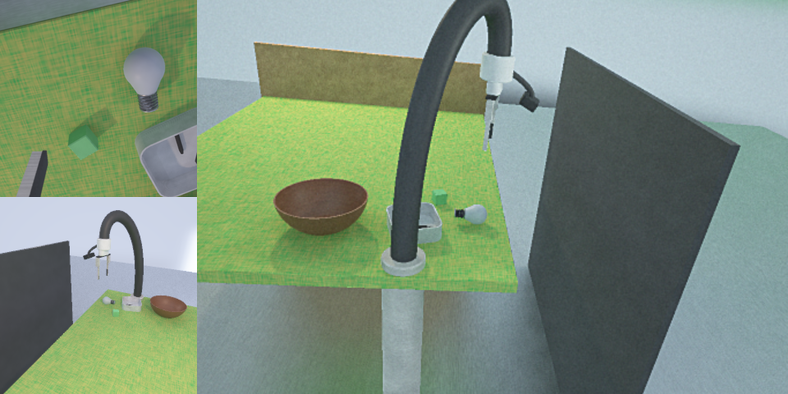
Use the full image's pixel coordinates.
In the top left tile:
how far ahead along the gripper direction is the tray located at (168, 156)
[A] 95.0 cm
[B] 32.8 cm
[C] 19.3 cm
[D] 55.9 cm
C
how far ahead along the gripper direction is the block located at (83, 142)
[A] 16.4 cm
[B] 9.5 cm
A
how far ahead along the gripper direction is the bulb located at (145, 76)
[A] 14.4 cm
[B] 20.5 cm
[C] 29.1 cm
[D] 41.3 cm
A
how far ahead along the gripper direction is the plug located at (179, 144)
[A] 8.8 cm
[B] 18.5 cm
B
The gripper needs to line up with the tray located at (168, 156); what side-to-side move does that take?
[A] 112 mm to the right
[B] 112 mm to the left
A
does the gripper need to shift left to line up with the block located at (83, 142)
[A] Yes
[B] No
A
